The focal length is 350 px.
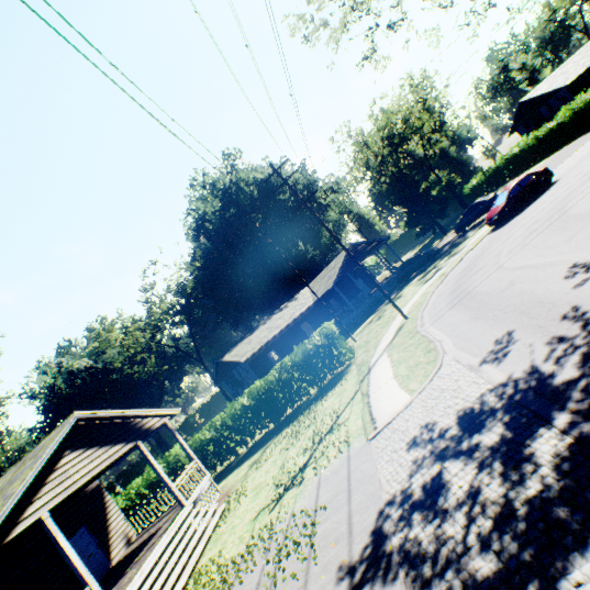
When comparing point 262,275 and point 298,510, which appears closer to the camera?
point 298,510

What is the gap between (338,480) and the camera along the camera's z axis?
9.56 m

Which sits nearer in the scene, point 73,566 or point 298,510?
point 298,510

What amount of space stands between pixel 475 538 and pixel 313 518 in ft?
16.0

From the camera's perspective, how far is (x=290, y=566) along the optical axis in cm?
785

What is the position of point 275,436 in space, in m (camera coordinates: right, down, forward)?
(-1.07, 7.70, 19.48)

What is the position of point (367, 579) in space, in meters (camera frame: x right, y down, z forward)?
(1.18, 4.61, 5.89)

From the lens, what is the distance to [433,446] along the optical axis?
7534 mm

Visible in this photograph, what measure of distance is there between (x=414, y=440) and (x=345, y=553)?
2.80 metres

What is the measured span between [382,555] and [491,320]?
7690mm

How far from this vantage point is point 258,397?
2134 centimetres

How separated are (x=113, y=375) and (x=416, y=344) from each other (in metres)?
60.0

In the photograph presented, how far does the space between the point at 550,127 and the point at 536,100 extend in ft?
17.9

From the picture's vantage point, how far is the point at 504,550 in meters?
4.50

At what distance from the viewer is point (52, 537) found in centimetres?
1059

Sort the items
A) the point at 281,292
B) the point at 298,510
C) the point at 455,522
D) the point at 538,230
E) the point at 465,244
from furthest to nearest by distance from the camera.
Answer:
the point at 281,292 > the point at 465,244 > the point at 538,230 > the point at 298,510 > the point at 455,522

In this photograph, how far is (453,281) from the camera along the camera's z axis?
1961 cm

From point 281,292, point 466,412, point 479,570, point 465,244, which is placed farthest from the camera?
point 281,292

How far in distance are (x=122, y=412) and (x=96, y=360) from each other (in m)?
51.4

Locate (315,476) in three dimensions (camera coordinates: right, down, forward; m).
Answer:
(0.64, 5.50, 10.93)

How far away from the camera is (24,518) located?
403 inches

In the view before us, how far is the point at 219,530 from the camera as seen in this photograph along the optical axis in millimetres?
13187
